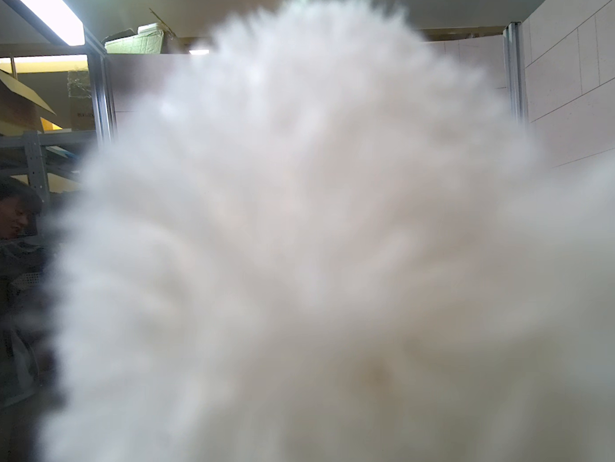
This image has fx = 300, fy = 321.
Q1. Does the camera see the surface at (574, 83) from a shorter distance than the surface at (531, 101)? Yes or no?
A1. Yes.

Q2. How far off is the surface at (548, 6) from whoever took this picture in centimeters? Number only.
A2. 73.5

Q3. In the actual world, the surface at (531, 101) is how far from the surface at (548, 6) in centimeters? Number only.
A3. 19.0

